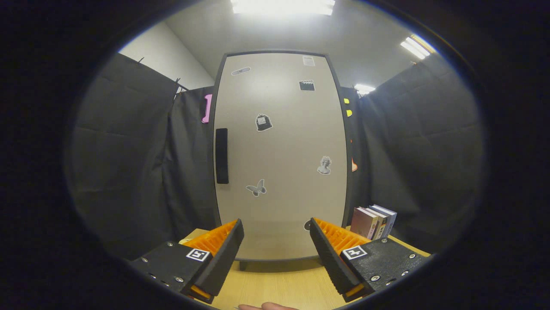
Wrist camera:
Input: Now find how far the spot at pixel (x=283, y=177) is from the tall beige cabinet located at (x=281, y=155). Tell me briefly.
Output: Estimated: 5.8 cm.
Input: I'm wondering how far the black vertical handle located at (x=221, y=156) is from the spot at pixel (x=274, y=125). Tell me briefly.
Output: Close to 14.7 cm.
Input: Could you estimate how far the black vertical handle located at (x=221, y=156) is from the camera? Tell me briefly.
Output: About 30.8 cm from the camera.
